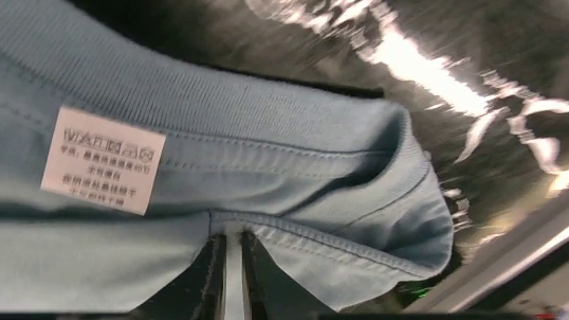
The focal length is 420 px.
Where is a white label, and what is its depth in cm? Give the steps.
Position in the image: (102, 159)
Opposite edges: (49, 146), (155, 174)
Apparent size = √((155 - 49)² + (174 - 146)²) = 110 px
True size ≈ 2.7 cm
Distance = focal length × true size / apparent size = 420 × 2.7 / 110 = 10.3 cm
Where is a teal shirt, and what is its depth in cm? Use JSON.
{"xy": [297, 159], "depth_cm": 12.8}
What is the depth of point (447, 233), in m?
0.178
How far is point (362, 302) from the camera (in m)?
0.221
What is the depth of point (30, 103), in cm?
9.6
